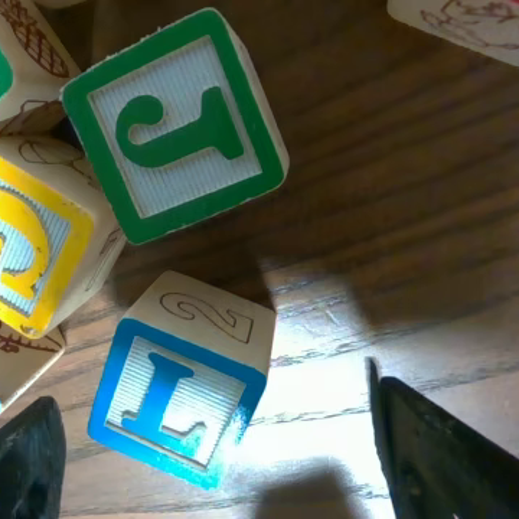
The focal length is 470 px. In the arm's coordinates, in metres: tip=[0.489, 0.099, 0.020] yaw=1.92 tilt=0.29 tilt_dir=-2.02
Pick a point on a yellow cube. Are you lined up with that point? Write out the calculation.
Yellow cube: pixel (25, 240)
Going straight down, the gripper lands at: (203, 429)
Gap right in the image ≈ -0.033 m
Gap up in the image ≈ 0.039 m
Image right, in the arm's axes = (cos(yaw), sin(yaw)) = (cos(1.92), sin(1.92)) = (-0.342, 0.940)
Image up, in the arm's axes = (-sin(yaw), cos(yaw)) = (-0.940, -0.342)
Move = gap right * image right + gap up * image up = -0.033 * (-0.342, 0.940) + 0.039 * (-0.940, -0.342) = (-0.025, -0.044) m
Target = tip + move = (0.489, 0.099) + (-0.025, -0.044) = (0.464, 0.055) m
Distance to move = sqrt((-0.025)^2 + (-0.044)^2) = 0.051 m
Lined up (within 0.02 m)? 0.051 >= 0.02, so no
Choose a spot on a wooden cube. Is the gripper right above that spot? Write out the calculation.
Wooden cube: pixel (188, 361)
Going straight down, the gripper lands at: (203, 429)
Gap right in the image ≈ -0.001 m
Gap up in the image ≈ 0.016 m
Image right, in the arm's axes = (cos(yaw), sin(yaw)) = (cos(1.92), sin(1.92)) = (-0.342, 0.940)
Image up, in the arm's axes = (-sin(yaw), cos(yaw)) = (-0.940, -0.342)
Move = gap right * image right + gap up * image up = -0.001 * (-0.342, 0.940) + 0.016 * (-0.940, -0.342) = (-0.015, -0.006) m
Target = tip + move = (0.489, 0.099) + (-0.015, -0.006) = (0.474, 0.093) m
Distance to move = sqrt((-0.015)^2 + (-0.006)^2) = 0.016 m
Lined up (within 0.02 m)? 0.016 < 0.02, so yes
